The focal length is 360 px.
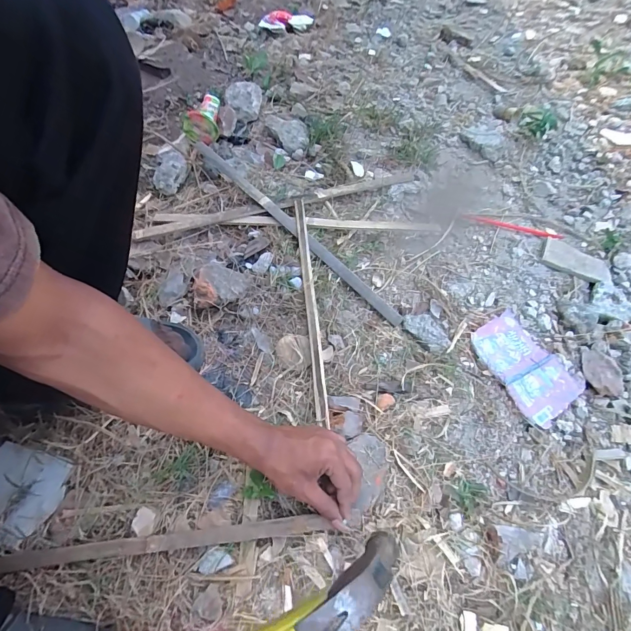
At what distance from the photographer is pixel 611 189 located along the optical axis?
69.4 cm

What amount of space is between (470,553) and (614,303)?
1.493ft

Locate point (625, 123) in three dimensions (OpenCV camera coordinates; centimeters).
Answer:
(66.6, -41.3, 77.2)

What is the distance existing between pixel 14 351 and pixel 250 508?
11.58 inches

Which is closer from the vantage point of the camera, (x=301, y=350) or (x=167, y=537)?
(x=167, y=537)

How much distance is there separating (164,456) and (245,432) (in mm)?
154

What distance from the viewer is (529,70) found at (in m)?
0.89

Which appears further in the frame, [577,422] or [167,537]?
[577,422]

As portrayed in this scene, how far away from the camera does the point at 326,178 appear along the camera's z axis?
69.6 cm

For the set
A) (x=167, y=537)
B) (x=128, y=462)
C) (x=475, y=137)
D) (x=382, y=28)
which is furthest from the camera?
(x=382, y=28)

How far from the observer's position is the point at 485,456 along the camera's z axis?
18.52 inches

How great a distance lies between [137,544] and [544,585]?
0.45 meters

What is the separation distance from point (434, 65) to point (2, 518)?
117.0 centimetres

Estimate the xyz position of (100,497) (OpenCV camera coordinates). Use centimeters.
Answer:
(-24.4, 20.7, 40.7)

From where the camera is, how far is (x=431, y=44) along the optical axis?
3.060 feet

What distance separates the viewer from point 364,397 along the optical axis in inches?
19.54

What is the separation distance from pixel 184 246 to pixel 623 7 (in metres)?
1.42

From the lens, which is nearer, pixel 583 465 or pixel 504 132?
pixel 583 465

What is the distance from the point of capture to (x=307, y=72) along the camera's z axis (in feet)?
2.89

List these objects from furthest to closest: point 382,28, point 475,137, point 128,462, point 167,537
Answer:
1. point 382,28
2. point 475,137
3. point 128,462
4. point 167,537

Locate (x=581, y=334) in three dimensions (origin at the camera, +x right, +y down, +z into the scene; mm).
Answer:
(413, 30, 556)

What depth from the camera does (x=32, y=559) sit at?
0.38 metres

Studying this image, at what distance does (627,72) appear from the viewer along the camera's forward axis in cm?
85.7
